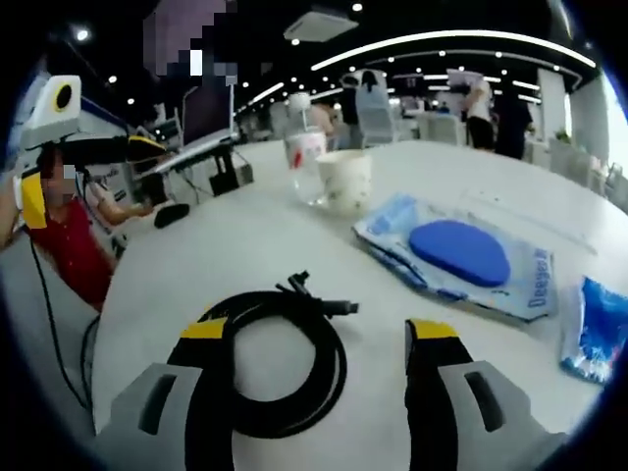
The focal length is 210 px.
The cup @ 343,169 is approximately 2.3in in width.
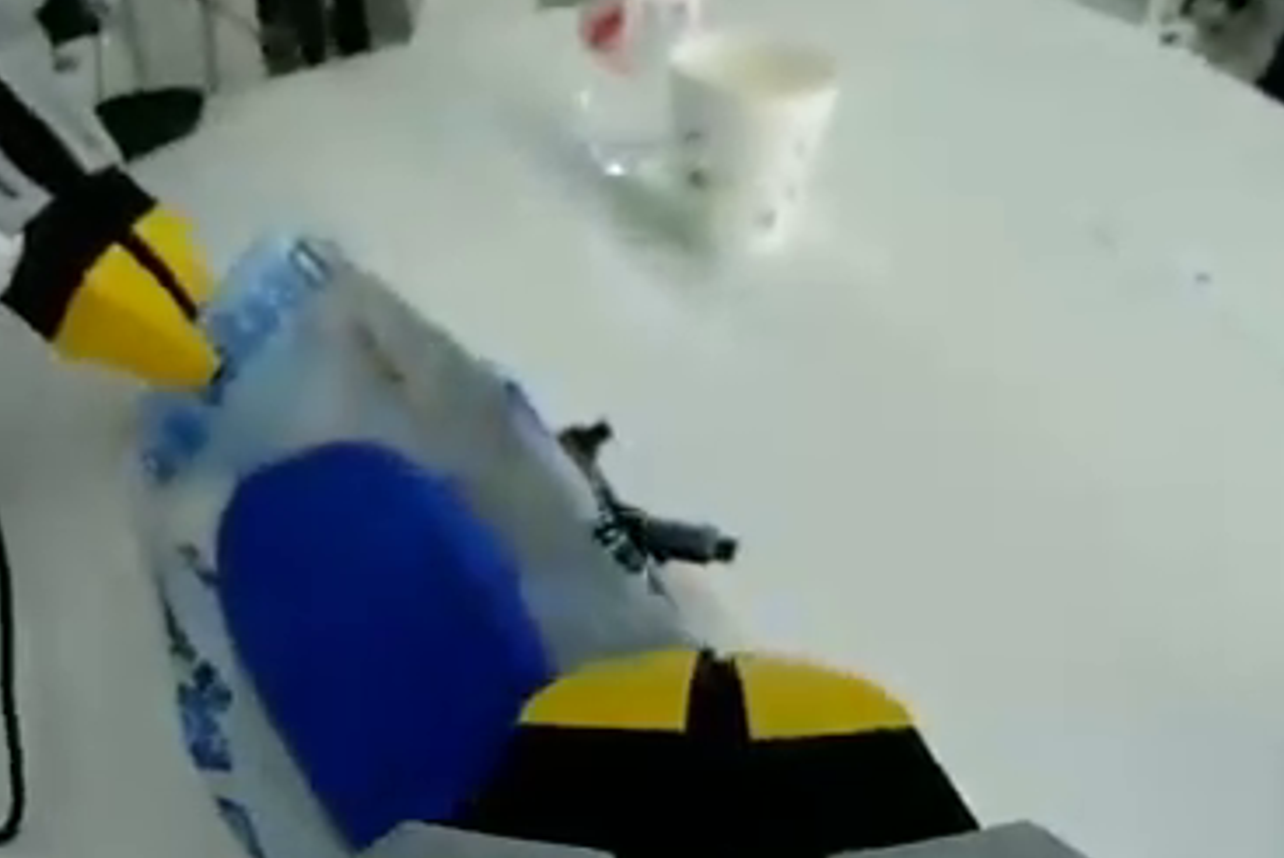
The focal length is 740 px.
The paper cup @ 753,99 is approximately 2.2in in width.
